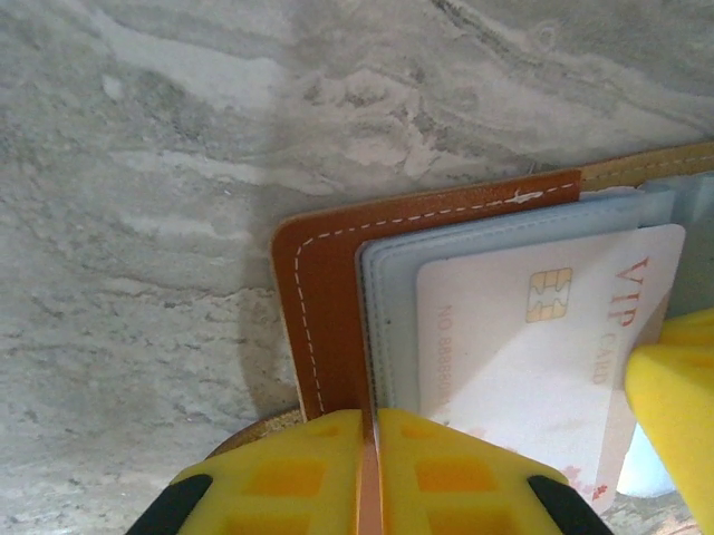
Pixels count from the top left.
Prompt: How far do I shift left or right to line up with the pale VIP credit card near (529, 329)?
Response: Right by 3.2 cm

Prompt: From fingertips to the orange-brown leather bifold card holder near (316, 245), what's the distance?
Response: About 4.4 cm

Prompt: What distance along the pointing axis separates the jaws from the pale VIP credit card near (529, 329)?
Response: About 0.6 cm

